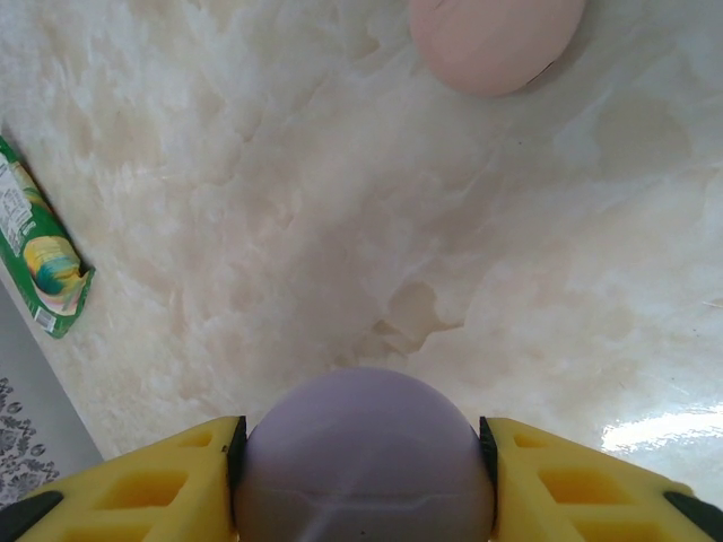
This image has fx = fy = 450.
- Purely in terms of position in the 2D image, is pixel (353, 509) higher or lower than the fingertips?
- lower
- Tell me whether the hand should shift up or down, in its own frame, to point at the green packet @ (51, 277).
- down
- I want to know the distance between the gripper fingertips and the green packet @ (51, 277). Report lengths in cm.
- 38.0 cm
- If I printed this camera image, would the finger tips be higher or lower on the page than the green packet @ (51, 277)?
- lower
